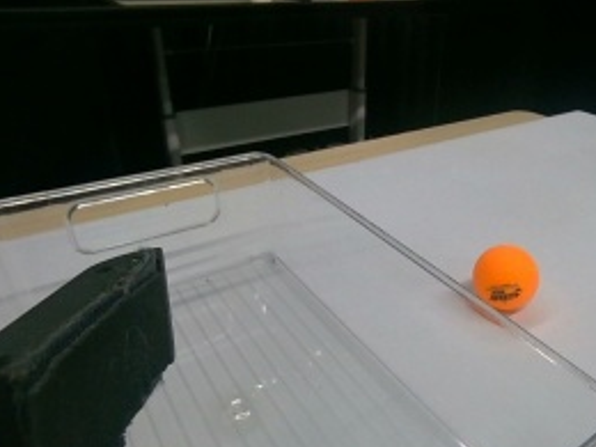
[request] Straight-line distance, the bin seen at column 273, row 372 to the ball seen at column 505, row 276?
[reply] about 0.145 m
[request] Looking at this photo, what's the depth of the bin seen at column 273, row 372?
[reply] about 0.268 m
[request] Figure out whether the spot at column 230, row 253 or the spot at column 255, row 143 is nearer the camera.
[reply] the spot at column 230, row 253
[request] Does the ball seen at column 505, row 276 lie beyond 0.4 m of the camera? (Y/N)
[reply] N
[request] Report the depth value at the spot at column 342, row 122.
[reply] about 2.158 m
